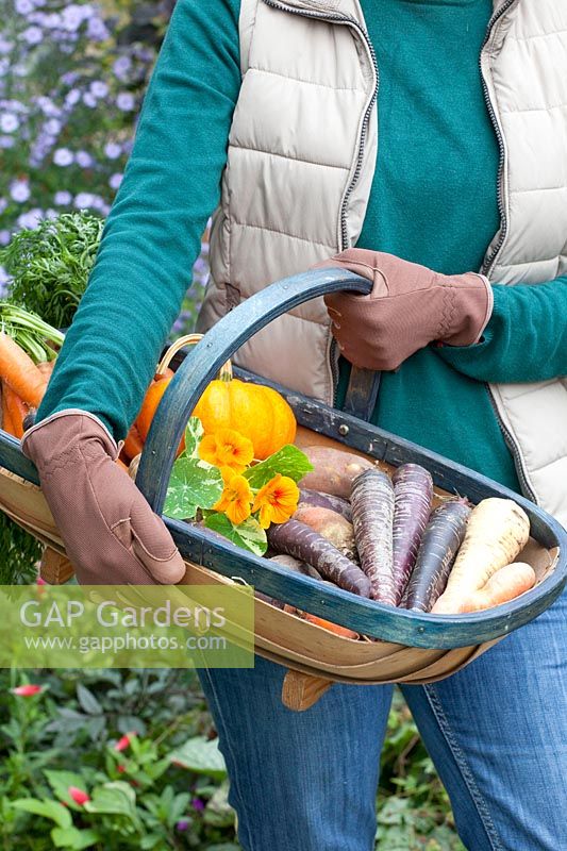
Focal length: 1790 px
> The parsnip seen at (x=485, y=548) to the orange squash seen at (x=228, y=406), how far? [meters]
The Euclidean distance from the parsnip seen at (x=485, y=548) to the orange squash seen at (x=228, y=406) measures 0.28 m.
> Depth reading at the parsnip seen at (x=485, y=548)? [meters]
The camera is separated from the parsnip seen at (x=485, y=548) by 1.59 m.
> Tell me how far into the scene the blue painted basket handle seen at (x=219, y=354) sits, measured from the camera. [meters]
The z-distance from the camera to the blue painted basket handle seen at (x=219, y=354) is 1.49 m.
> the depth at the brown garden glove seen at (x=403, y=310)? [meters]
The distance from the camera to the brown garden glove seen at (x=403, y=310) comes out to 1.64 m.
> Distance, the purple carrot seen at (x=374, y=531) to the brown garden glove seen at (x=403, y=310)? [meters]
The distance separating the purple carrot seen at (x=374, y=531) and the brown garden glove seen at (x=403, y=310) is roughly 0.21 m.
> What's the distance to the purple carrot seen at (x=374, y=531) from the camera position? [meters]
In this image, the depth of the purple carrot seen at (x=374, y=531) is roughly 1.60 m.
